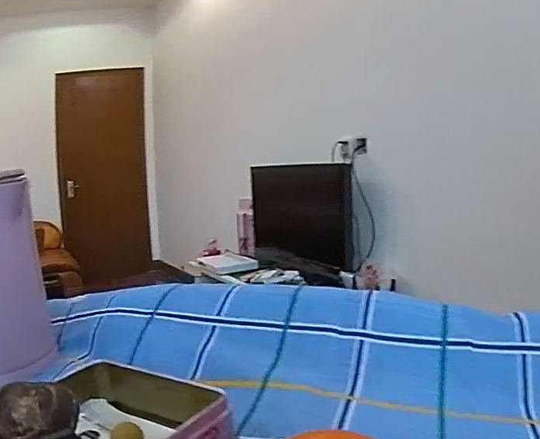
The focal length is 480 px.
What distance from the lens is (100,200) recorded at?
4.464 meters

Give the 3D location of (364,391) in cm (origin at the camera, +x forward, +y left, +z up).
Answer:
(38.2, -8.0, -14.5)

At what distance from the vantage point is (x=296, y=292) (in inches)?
19.65

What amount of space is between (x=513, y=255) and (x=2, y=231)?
1416mm

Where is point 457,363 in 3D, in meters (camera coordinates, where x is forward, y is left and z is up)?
(0.385, -0.165, -0.123)

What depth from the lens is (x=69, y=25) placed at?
419.7 cm

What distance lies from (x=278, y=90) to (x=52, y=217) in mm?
2720

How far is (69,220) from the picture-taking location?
14.179 feet

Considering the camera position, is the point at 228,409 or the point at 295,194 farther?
the point at 295,194

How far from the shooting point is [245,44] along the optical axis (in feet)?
9.429

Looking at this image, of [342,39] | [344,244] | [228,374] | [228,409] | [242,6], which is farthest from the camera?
[242,6]

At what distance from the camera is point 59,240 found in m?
3.873

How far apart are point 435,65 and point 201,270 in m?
1.636

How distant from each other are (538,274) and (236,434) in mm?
1300

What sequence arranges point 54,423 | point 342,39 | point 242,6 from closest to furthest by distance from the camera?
point 54,423, point 342,39, point 242,6

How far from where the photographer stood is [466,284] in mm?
1563

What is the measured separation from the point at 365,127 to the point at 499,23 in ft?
2.505

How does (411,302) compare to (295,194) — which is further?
(295,194)

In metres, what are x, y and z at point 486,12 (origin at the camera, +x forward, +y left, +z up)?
(1.424, -0.691, 0.763)

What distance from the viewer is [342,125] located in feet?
6.991

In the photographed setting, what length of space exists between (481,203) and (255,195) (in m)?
1.289

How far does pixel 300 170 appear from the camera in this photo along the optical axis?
216.7cm
